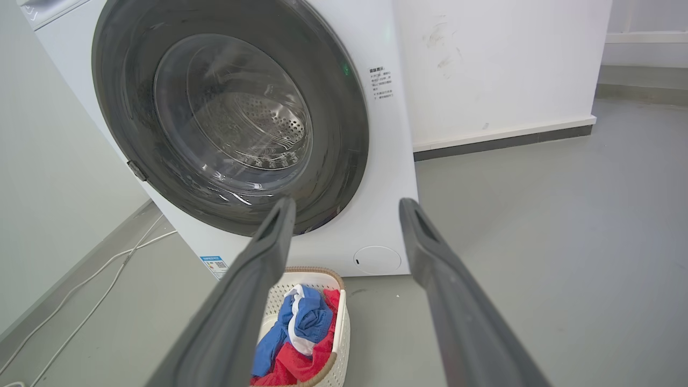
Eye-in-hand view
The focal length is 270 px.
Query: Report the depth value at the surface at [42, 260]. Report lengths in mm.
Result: approx. 918 mm
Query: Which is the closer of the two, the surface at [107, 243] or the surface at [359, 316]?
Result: the surface at [359, 316]
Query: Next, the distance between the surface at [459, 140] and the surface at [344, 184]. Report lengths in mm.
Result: approx. 753 mm
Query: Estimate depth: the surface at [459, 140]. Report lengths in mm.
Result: approx. 1039 mm
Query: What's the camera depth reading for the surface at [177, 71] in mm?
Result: approx. 467 mm
